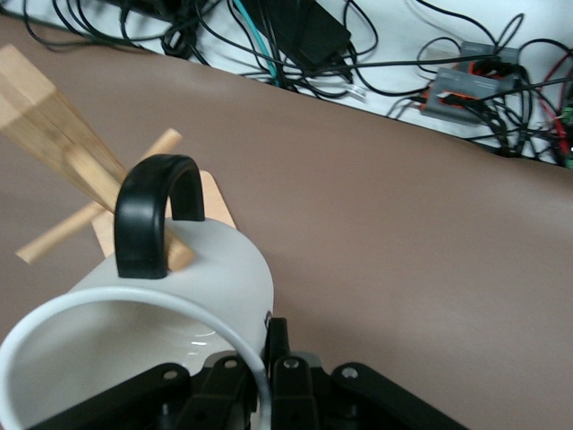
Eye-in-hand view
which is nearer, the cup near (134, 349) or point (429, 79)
the cup near (134, 349)
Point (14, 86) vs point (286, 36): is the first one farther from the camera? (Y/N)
N
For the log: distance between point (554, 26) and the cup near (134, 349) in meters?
0.797 m
